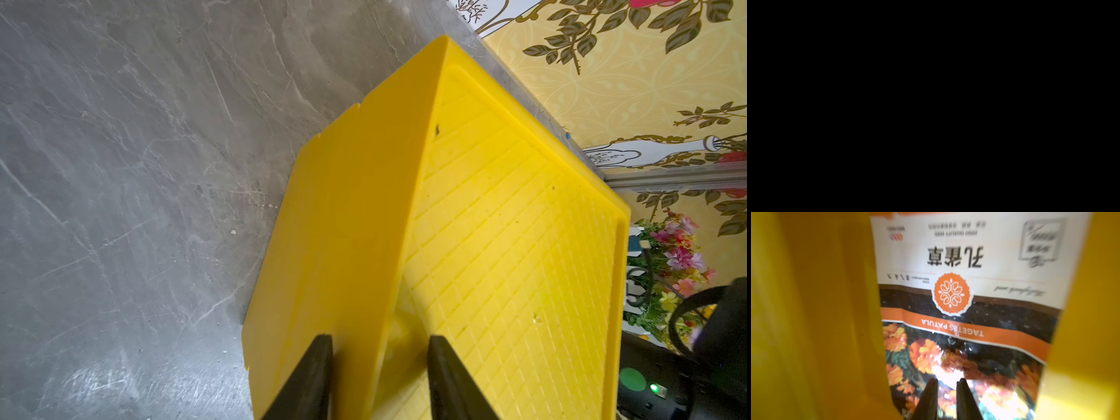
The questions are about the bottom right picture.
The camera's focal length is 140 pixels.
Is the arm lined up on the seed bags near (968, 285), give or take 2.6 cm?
No.
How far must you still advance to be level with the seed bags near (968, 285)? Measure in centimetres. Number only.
2.0
